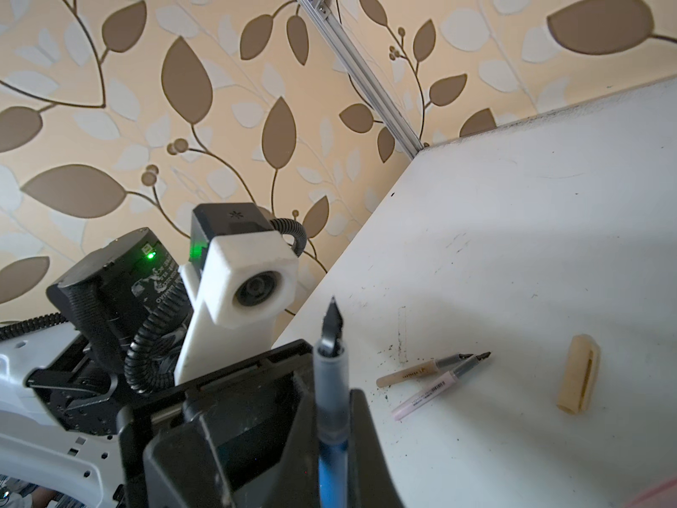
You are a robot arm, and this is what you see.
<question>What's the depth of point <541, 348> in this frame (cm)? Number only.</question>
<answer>26.5</answer>
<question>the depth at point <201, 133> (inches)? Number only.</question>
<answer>23.5</answer>
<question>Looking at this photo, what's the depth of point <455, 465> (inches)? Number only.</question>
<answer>10.0</answer>
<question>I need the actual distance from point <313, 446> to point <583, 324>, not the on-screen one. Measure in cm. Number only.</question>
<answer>28.1</answer>
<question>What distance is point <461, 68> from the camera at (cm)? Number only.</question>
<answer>54.5</answer>
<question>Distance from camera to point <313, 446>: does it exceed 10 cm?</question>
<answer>no</answer>
